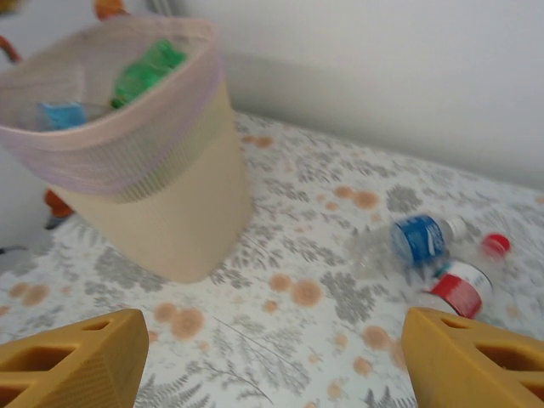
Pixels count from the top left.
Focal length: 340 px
The blue label at pixel (416,242) lies ahead of the gripper tips, along the gripper axis, by 292 millimetres.
To reach the blue label at pixel (416,242), the hand has to go right.
